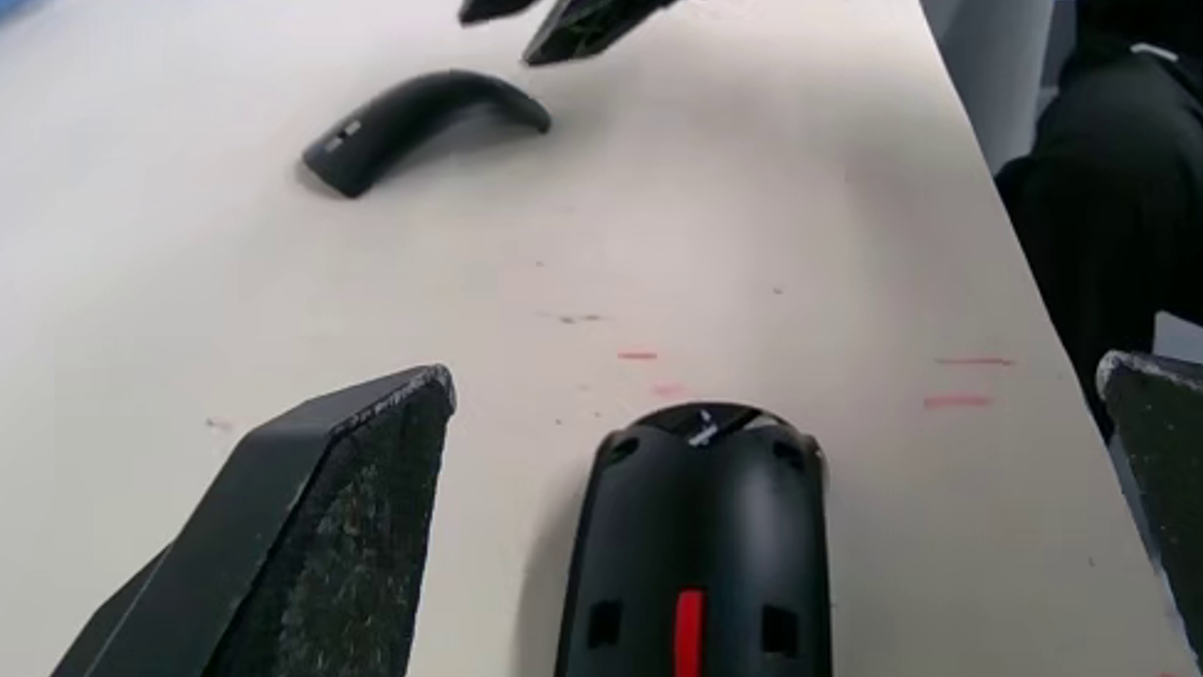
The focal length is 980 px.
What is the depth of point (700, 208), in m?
0.379
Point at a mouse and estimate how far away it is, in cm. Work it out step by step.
Location: (349, 159)
Edges: (306, 164), (518, 92)
Size in pixels = sqrt((518 - 306)^2 + (164 - 92)^2) = 224 px
Real size: about 9.7 cm
Distance from the camera = focal length * real size / size in pixels = 980 * 9.7 / 224 = 42.4 cm
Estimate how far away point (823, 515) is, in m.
0.233
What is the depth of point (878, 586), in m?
0.227
